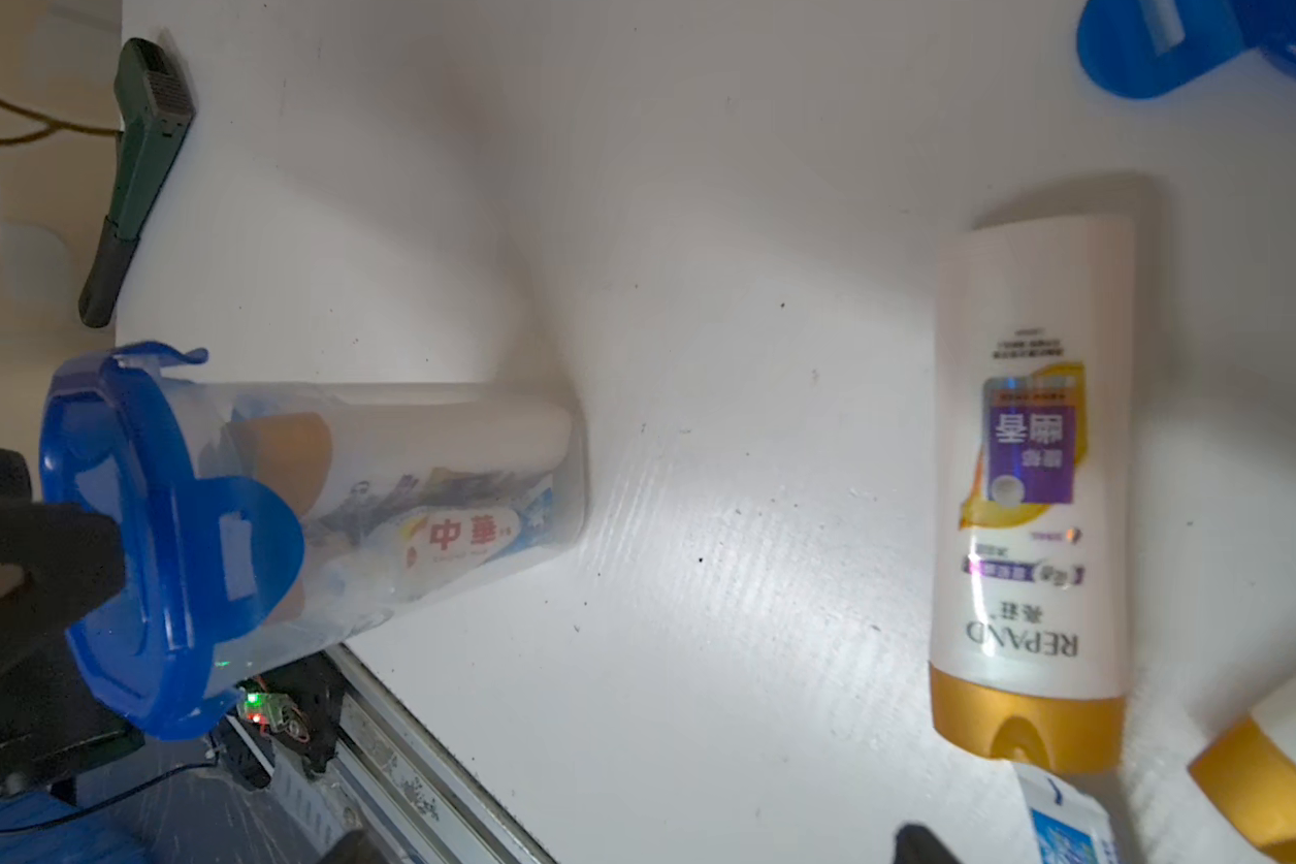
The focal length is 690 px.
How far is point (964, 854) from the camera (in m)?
0.196
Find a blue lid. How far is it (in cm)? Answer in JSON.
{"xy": [116, 465], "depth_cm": 14.9}
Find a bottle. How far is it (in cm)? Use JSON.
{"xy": [1031, 649], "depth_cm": 15.8}
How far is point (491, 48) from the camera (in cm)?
26.1
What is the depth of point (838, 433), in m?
0.202
